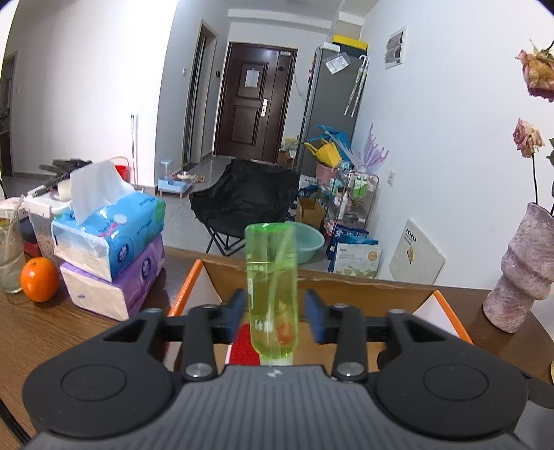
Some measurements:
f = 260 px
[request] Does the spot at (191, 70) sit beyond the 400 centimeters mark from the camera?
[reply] nope
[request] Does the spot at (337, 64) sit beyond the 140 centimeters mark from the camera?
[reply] yep
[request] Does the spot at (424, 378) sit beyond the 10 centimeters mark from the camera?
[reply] nope
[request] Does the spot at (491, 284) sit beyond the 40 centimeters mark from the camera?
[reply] yep
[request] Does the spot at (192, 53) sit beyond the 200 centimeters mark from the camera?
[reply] yep
